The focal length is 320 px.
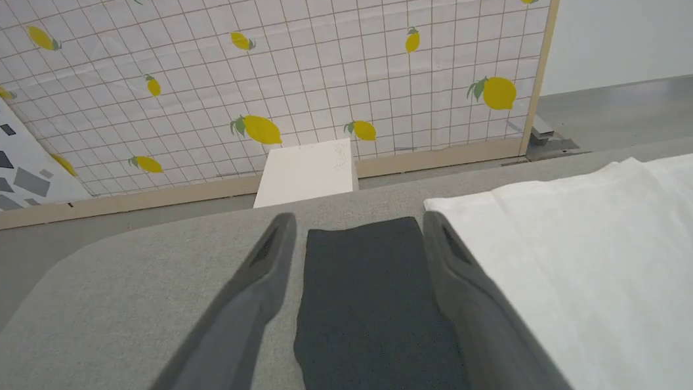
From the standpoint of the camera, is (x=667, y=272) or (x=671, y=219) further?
(x=671, y=219)

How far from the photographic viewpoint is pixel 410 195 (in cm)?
32.6

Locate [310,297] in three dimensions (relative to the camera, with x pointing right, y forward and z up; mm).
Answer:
(-27, 248, -79)

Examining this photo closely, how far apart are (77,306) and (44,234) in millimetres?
932

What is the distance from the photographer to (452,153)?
2.804ft

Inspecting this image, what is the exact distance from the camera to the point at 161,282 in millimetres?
297

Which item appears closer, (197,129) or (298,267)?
(298,267)

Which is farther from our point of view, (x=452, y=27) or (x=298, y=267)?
(x=452, y=27)

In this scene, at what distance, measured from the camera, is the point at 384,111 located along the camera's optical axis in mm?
773

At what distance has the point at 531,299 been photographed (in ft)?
0.716

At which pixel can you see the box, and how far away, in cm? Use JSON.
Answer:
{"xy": [308, 171], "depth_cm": 74.6}

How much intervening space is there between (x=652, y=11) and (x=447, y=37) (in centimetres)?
59.9

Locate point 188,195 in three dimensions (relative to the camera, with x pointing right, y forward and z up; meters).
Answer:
(-0.455, 0.932, -0.002)

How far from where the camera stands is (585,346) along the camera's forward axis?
0.190 meters

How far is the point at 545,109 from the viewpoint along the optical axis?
95.3cm

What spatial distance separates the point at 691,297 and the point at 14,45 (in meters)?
1.081

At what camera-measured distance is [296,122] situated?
787 mm

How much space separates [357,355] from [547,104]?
1009 mm
